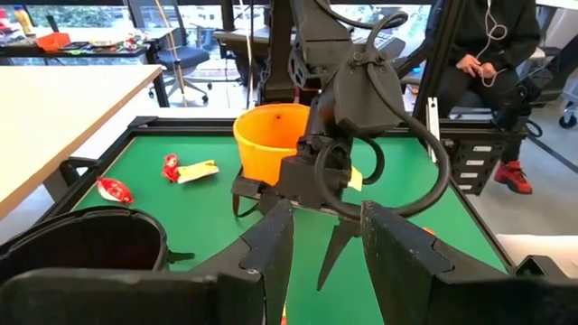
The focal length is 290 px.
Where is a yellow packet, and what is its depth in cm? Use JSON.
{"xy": [205, 168], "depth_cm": 59.4}
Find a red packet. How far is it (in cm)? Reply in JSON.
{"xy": [113, 190], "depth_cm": 54.1}
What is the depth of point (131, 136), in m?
0.726
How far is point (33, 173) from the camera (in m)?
0.569
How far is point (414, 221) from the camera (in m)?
0.509
